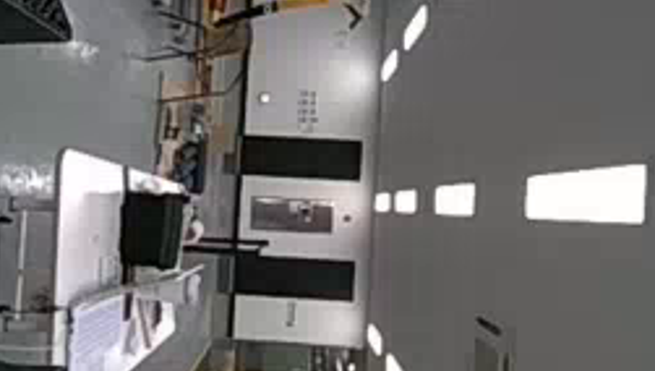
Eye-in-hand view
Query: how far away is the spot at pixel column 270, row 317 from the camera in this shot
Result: 857.0cm
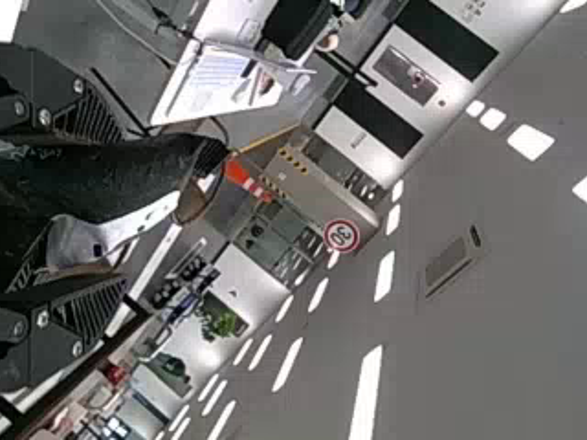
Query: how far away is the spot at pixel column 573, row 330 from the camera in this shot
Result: 227.9cm
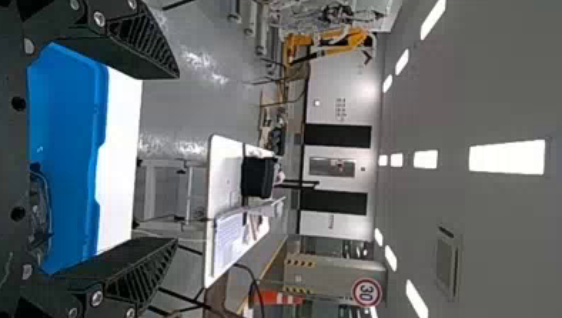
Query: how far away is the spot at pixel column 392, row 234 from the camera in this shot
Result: 676.8cm
